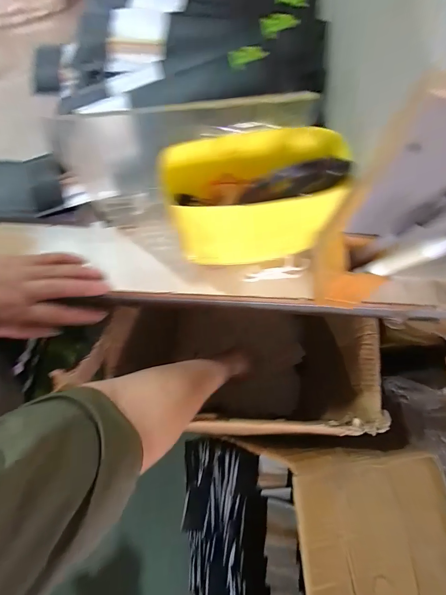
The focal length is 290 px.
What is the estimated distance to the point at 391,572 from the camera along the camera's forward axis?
0.356 m

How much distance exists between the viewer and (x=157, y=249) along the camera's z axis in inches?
13.36

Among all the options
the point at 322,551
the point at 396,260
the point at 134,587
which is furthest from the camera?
the point at 134,587

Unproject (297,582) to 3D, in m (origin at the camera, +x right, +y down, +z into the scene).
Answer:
(0.117, 0.446, 0.452)

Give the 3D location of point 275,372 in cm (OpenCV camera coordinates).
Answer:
(14.4, 20.6, 79.1)

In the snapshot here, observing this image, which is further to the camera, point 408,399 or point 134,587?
point 134,587

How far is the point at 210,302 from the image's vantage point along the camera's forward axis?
33.7cm

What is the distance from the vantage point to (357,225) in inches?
9.47

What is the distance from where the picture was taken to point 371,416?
1.314 feet

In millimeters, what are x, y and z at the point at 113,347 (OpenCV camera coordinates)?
(-170, 77, 446)

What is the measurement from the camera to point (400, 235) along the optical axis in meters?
0.228

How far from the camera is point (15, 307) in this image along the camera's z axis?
30.0 centimetres

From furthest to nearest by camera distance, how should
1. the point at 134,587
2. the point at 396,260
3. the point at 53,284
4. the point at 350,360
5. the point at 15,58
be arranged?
1. the point at 134,587
2. the point at 15,58
3. the point at 350,360
4. the point at 53,284
5. the point at 396,260

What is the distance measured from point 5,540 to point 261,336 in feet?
2.317

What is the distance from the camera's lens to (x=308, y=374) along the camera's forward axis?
29.81 inches

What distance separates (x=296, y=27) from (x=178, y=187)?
0.240 meters

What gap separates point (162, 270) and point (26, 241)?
17.5 cm

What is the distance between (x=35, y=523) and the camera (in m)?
0.163

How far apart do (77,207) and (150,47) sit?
0.204m

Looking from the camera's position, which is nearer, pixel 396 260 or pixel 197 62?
pixel 396 260

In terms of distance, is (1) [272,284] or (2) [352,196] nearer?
(2) [352,196]

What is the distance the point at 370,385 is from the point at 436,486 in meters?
0.175

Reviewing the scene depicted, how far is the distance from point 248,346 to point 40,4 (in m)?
0.810
